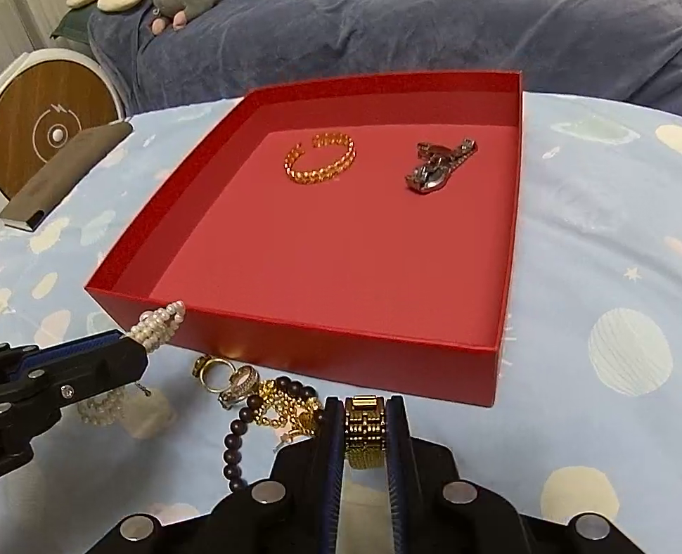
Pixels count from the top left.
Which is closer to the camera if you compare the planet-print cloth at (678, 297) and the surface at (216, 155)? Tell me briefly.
Looks like the planet-print cloth at (678, 297).
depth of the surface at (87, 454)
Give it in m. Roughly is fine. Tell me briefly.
About 0.21 metres from the camera.
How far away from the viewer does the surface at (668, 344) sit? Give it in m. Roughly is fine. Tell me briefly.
Depth: 0.17 metres.
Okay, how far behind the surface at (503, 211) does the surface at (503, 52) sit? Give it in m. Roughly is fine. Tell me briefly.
0.41 metres behind.
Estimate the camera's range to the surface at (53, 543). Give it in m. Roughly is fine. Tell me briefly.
Roughly 0.18 metres.
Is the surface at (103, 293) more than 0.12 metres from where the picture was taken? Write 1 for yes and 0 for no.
1
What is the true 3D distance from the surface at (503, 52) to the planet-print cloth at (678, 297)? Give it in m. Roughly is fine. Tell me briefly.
approx 0.65 metres
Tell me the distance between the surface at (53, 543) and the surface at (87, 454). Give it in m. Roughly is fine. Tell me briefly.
It comes to 0.06 metres.
